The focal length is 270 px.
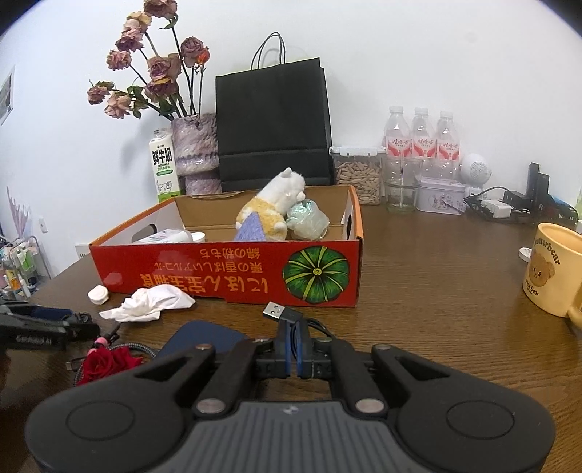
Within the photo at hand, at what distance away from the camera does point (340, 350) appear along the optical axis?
8.9 cm

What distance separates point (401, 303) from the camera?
252mm

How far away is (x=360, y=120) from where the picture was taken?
1.883 ft

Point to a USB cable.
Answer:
(282, 313)

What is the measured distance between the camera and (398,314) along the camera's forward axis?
23.8 centimetres

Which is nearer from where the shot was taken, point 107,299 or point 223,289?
point 223,289

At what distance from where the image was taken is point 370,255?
349 millimetres

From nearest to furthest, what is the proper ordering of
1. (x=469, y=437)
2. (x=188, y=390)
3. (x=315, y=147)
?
1. (x=469, y=437)
2. (x=188, y=390)
3. (x=315, y=147)

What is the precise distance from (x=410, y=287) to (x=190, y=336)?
0.224 metres

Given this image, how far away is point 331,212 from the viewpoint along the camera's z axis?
43.7cm

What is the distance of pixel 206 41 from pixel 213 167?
39.3 centimetres

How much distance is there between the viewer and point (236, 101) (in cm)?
51.7

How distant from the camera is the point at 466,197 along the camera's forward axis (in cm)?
48.2

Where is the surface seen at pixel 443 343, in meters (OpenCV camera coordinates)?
(0.127, 0.068, 0.196)

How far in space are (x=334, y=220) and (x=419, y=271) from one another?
0.599ft

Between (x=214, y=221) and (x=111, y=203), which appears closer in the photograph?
(x=214, y=221)

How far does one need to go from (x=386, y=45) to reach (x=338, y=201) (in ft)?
1.467

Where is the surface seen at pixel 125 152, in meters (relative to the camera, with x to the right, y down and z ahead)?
(-0.579, -0.382, 0.757)
